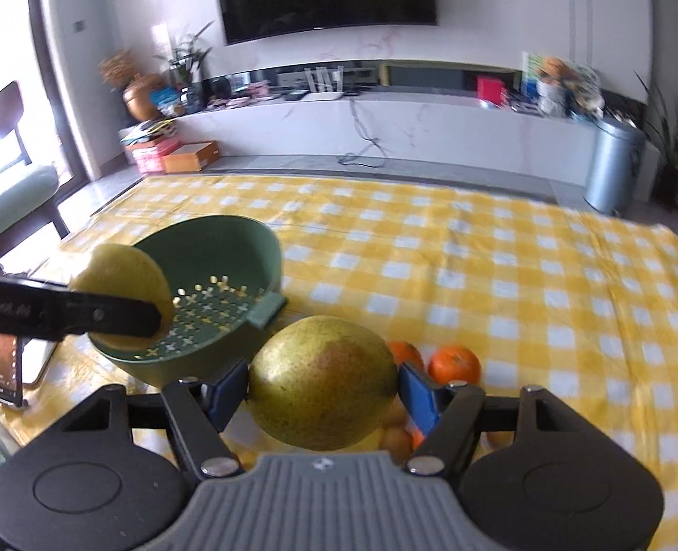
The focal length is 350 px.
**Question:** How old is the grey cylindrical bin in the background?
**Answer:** I can't tell the bin's age from a photo.

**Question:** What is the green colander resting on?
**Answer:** a yellow and white checked cloth

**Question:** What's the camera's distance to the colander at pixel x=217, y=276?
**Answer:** Somewhere near 38.7 centimetres.

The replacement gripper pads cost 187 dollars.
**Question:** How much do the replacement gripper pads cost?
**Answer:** They cost 187 dollars.

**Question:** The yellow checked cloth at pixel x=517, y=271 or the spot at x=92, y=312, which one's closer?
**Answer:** The spot at x=92, y=312 is closest.

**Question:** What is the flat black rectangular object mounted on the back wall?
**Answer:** It is a television.

